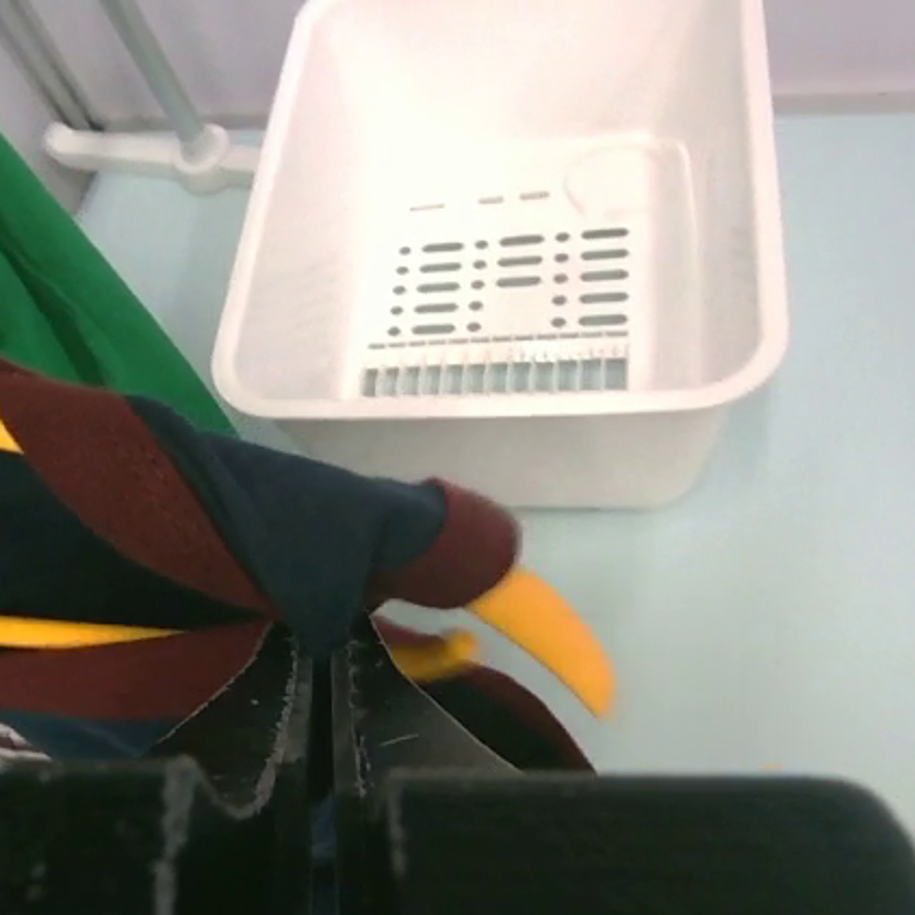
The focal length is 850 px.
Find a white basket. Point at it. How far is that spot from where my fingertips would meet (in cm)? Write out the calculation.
Where the fingertips would meet: pixel (325, 622), depth ≈ 14.9 cm
White basket: pixel (508, 280), depth ≈ 60.4 cm
Forward = object depth − fingertip depth = 60.4 − 14.9 = 45.5 cm
Right of the fingertips ≈ 12.7 cm
Down from the fingertips ≈ -19.2 cm
Straight-line distance = √(forward² + right² + down²) = √(45.5² + 12.7² + (-19.2)²) = 51.0 cm
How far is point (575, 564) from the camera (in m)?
0.527
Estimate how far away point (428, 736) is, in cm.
8.8
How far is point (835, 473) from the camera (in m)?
0.503
